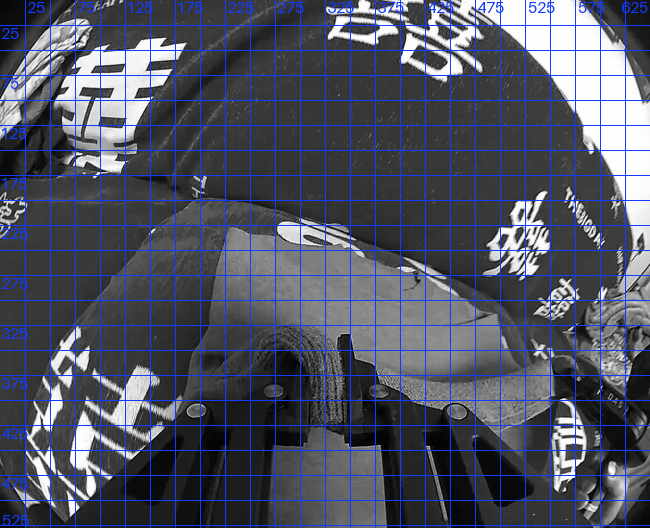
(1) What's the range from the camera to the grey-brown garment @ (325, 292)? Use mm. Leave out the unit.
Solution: 285
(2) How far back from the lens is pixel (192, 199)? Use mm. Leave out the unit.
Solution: 394
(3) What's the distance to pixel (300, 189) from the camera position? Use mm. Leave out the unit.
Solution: 351
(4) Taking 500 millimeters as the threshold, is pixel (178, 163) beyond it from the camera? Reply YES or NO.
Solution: NO
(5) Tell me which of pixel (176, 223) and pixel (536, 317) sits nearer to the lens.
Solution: pixel (176, 223)
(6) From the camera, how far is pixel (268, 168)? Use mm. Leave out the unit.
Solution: 330
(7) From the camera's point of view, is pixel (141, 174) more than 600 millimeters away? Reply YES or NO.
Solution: NO
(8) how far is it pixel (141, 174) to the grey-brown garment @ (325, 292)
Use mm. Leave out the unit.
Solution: 370
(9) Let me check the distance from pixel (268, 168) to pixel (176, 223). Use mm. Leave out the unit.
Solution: 154
